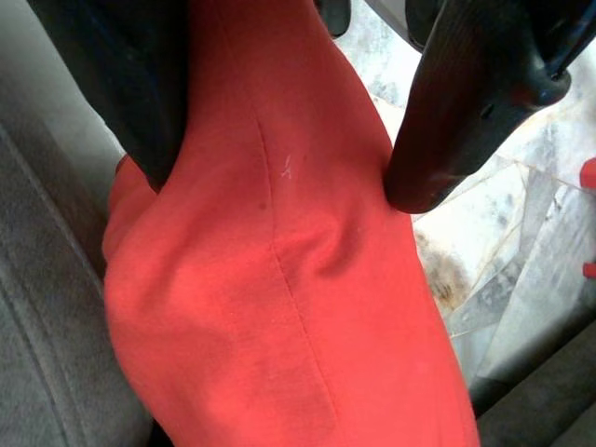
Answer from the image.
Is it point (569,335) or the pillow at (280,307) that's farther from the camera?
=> I think point (569,335).
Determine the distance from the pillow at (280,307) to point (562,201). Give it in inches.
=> Just about 41.6 in.
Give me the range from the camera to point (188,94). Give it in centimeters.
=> 7.3 cm from the camera.
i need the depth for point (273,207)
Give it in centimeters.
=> About 7.4 cm from the camera.
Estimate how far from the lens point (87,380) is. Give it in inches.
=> About 6.2 in.
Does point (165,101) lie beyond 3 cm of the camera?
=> yes
